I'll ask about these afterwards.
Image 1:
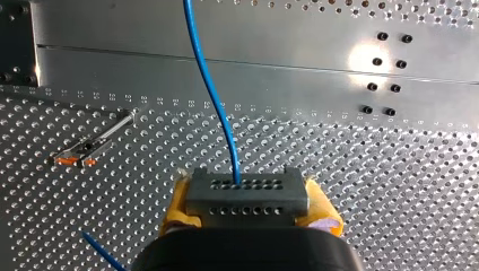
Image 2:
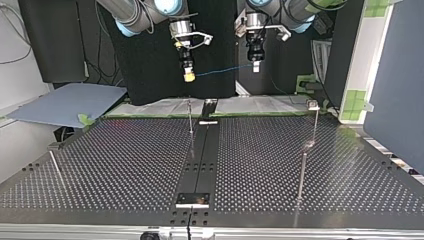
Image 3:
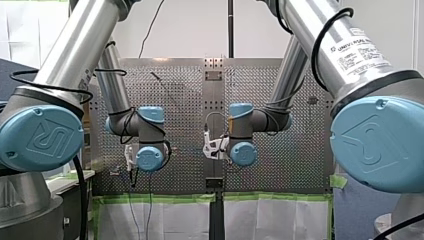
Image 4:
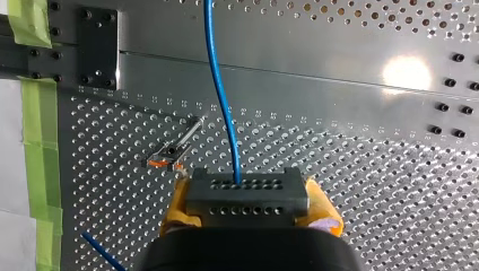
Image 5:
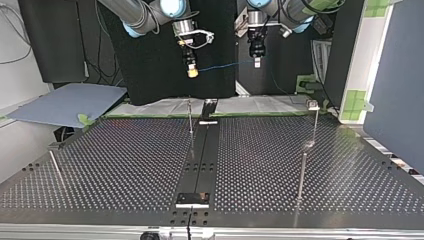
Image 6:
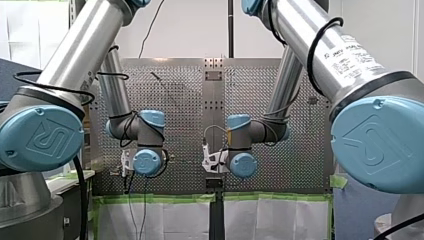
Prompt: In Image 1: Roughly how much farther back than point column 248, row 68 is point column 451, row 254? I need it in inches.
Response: about 3.5 inches

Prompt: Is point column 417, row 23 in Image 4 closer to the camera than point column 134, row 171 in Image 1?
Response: yes

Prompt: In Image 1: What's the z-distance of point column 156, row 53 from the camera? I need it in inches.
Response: about 16.4 inches

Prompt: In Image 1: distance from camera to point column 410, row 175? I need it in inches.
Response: about 18.5 inches

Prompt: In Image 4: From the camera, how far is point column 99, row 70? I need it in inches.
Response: about 17.5 inches

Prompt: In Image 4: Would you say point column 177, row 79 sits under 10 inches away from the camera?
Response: no

